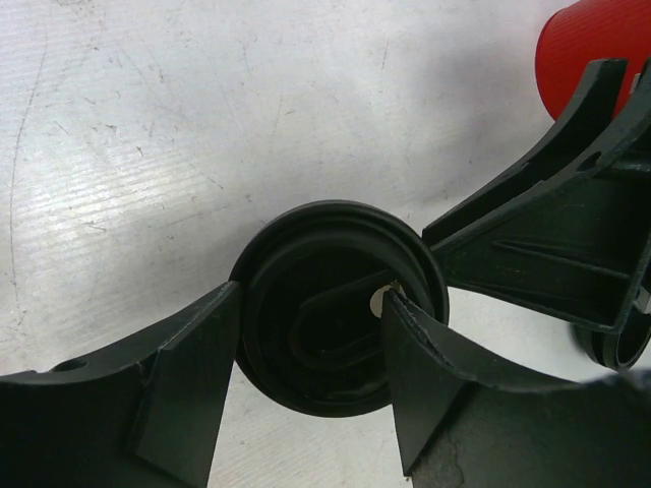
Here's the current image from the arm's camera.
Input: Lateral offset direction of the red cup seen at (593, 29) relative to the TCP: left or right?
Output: Right.
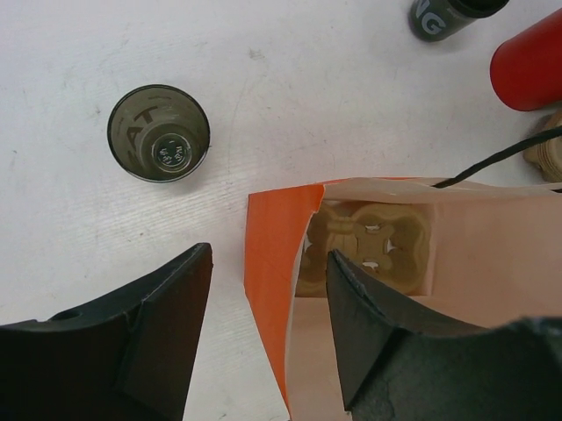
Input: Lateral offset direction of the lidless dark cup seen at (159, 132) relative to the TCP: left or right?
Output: Left.
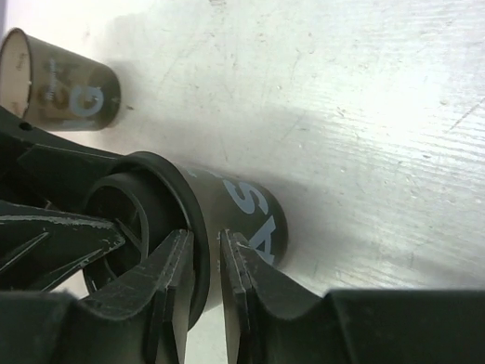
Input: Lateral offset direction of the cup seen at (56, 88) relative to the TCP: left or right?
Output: Left.
